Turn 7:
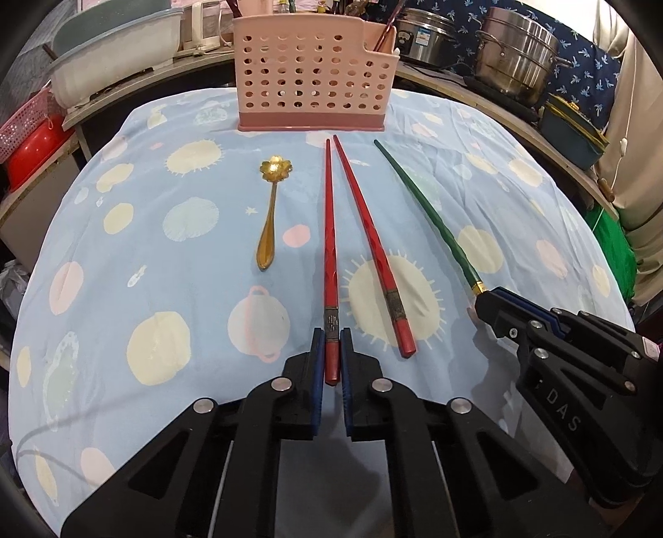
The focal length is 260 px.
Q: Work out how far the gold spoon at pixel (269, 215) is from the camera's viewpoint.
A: About 7.2 inches.
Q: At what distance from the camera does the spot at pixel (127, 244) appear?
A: About 6.0 inches.
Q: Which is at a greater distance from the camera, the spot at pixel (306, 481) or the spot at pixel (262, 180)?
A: The spot at pixel (262, 180).
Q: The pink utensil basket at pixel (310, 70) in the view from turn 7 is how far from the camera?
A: About 8.4 inches.
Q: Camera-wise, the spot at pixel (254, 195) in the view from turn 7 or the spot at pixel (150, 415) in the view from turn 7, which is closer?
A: The spot at pixel (150, 415) in the view from turn 7.
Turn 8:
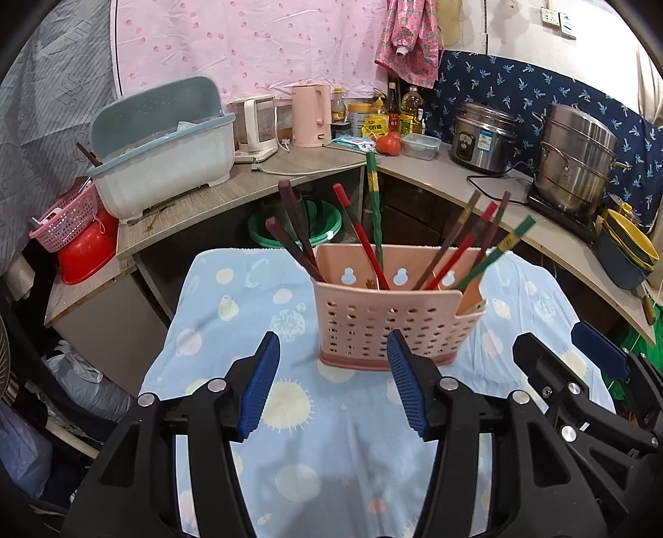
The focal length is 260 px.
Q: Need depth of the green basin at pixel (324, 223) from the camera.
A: About 37.5 inches.
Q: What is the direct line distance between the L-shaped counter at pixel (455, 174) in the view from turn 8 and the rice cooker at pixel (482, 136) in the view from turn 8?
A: About 7.4 inches.
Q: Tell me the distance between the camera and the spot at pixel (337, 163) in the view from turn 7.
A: About 9.0 inches.
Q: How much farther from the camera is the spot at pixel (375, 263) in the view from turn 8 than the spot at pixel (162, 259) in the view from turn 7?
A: 4.0 inches.
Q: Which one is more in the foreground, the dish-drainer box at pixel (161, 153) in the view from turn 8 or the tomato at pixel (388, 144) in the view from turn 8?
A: The dish-drainer box.
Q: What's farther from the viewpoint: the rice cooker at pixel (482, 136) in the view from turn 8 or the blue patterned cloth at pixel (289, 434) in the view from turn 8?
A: The rice cooker.
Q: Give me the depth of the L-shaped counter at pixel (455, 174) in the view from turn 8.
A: About 30.5 inches.
